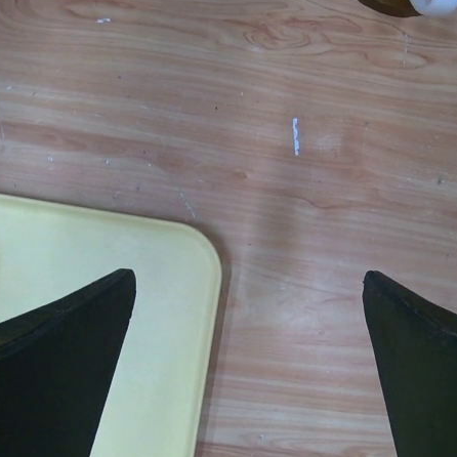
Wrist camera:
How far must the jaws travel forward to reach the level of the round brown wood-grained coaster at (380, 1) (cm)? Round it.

21 cm along the approach axis.

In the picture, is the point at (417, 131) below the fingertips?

No.

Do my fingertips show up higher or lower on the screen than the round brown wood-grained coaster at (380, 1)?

The fingertips are lower in the picture.

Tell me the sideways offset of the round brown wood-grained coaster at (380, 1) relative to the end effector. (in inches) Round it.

For the round brown wood-grained coaster at (380, 1): 3 in to the right.

